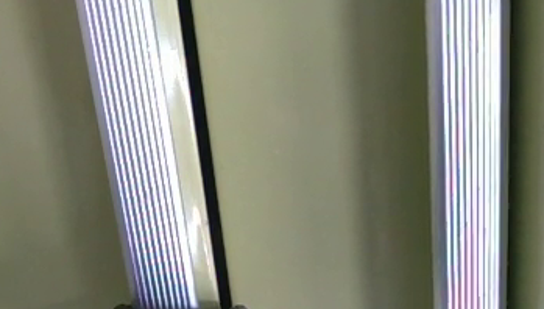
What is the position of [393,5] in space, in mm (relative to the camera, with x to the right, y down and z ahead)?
(21, -27, 131)

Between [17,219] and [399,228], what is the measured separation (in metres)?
0.08

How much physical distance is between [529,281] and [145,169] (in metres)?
0.08

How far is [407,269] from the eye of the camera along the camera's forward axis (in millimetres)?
146

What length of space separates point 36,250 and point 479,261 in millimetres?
91

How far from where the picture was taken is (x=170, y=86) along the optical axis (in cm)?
12.4

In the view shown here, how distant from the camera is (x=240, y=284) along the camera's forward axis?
146 millimetres

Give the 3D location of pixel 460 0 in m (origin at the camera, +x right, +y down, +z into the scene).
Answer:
(0.031, -0.026, 0.124)

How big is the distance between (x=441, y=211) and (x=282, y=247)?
0.03 m

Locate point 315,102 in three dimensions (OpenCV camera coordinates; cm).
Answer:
(0.8, -1.0, 13.5)

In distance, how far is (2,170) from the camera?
0.14 meters

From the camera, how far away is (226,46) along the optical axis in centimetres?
13.2

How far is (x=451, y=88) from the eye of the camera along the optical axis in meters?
0.13

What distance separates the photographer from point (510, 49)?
132mm

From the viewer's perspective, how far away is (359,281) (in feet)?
0.48

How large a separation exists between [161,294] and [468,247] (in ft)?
0.20

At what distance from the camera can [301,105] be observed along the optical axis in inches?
5.33
